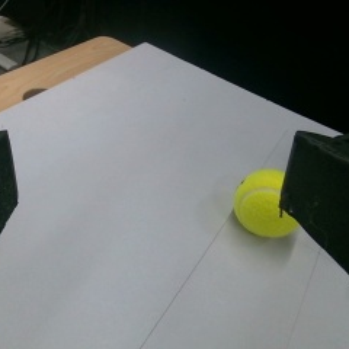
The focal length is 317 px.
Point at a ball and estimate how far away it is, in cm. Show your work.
Location: (263, 204)
Edge pixels: (253, 172), (270, 236)
Size in pixels = √((270 − 253)² + (236 − 172)²) = 66 px
Real size ≈ 6.3 cm
Distance from the camera = focal length × real size ÷ size in pixels = 317 × 6.3 ÷ 66 = 30.3 cm
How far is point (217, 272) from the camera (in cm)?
28.9
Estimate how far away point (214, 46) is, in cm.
122.7
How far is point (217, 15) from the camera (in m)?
1.163
